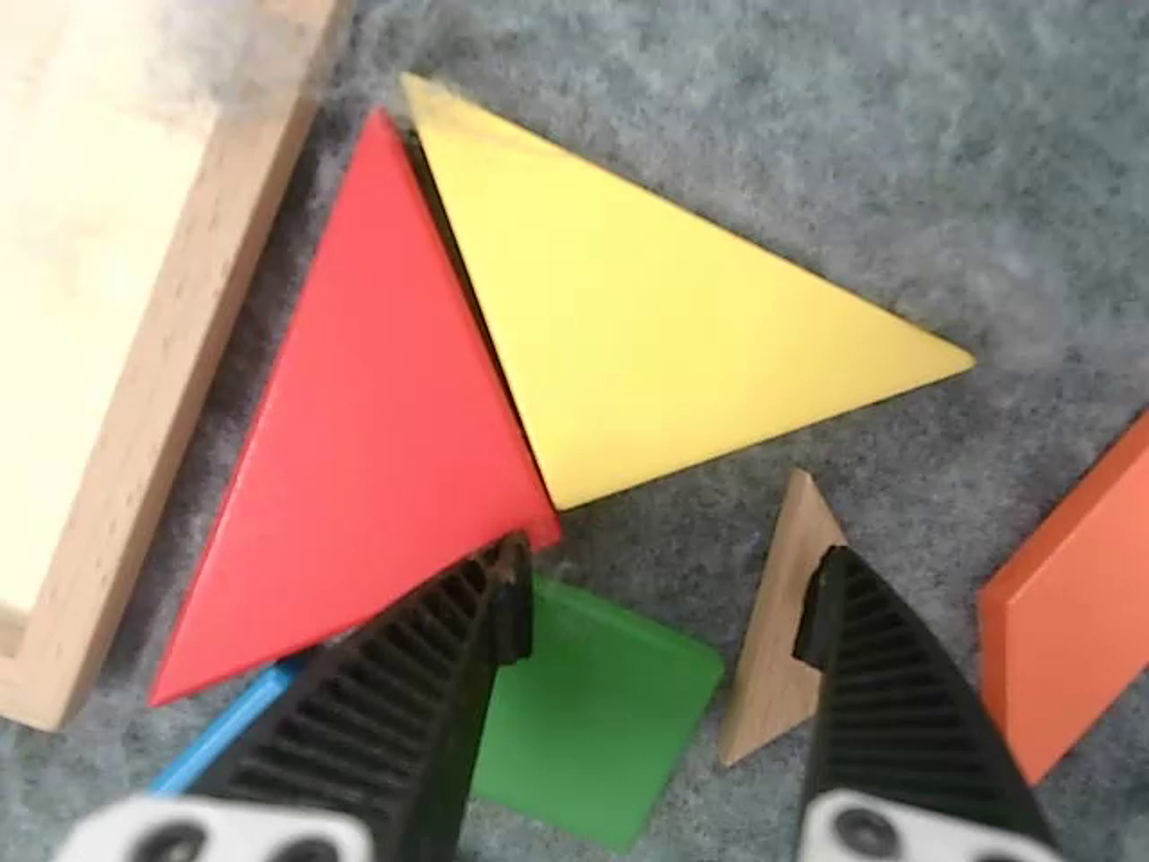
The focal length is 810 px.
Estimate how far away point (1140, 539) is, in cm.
13.0
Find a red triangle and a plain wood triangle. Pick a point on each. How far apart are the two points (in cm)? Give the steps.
Red triangle: pixel (361, 448), depth ~ 12.2 cm
Plain wood triangle: pixel (780, 631), depth ~ 12.9 cm
Gap in the image plane ~ 7.0 cm
Depth gap = 12.9 - 12.2 = 0.7 cm
Distance = sqrt(gap in the image plane**2 + depth gap**2) = sqrt(7.0**2 + 0.7**2) = 7.0 cm
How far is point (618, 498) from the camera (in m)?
0.136
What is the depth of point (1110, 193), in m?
0.132
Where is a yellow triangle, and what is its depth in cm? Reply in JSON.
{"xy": [647, 322], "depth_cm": 12.3}
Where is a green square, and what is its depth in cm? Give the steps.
Position in the image: (593, 712)
Opposite edges: (550, 825), (634, 613)
Size in pixels = sqrt((634 - 550)**2 + (825 - 613)**2) = 228 px
Real size ~ 3.6 cm
Distance = focal length * real size / size in pixels = 810 * 3.6 / 228 = 12.8 cm
